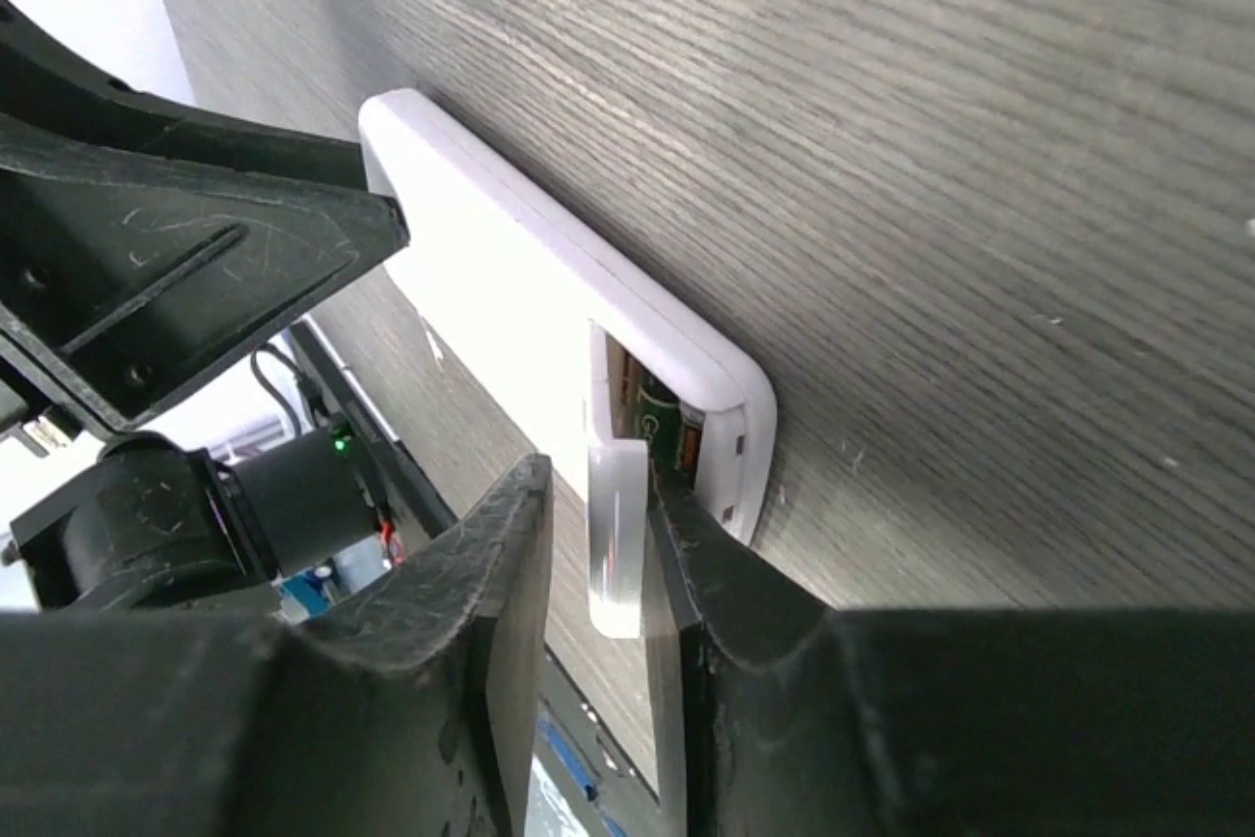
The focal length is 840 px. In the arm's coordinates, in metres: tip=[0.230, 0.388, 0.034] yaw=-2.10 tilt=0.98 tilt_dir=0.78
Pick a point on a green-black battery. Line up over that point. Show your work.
Green-black battery: at (656, 398)
Going straight down, the gripper lands at: (694, 423)
Error right in the image: about 0.003 m
Error up in the image: about 0.015 m
Image right, in the arm's axes = (cos(yaw), sin(yaw)) = (cos(-2.10), sin(-2.10)) = (-0.505, -0.863)
Image up, in the arm's axes = (-sin(yaw), cos(yaw)) = (0.863, -0.505)
Move = error right * image right + error up * image up = 0.003 * (-0.505, -0.863) + 0.015 * (0.863, -0.505) = (0.011, -0.010) m
Target = tip + move = (0.230, 0.388) + (0.011, -0.010) = (0.241, 0.378) m
Distance to move = sqrt(0.011^2 + (-0.010)^2) = 0.015 m
Lined up already (within 0.02 m)? 0.015 < 0.02, so yes
